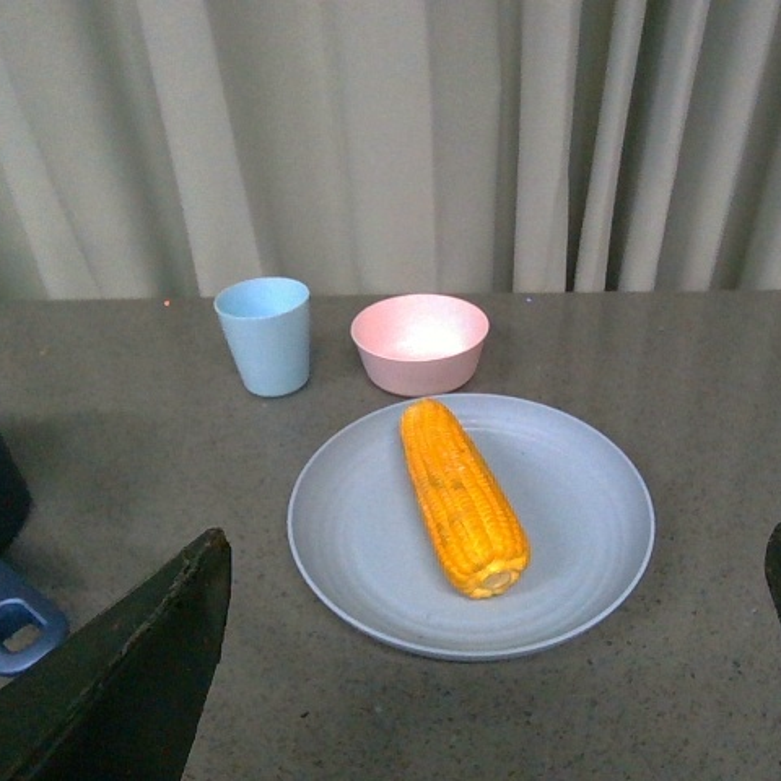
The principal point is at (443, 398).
Where in 3D space is the corn, relative to the camera? Use the camera axes x right, y down, z forward and give the answer in centimetres. 1.9, 7.4, 35.6
